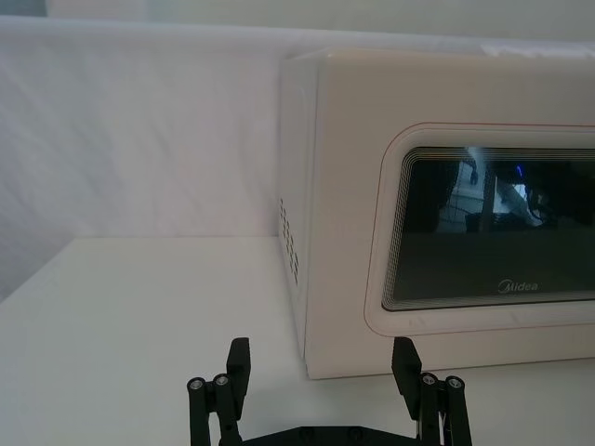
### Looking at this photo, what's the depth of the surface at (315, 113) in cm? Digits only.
21.4

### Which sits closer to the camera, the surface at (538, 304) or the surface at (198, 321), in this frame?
surface at (538, 304)

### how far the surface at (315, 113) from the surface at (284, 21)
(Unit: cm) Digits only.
40.8

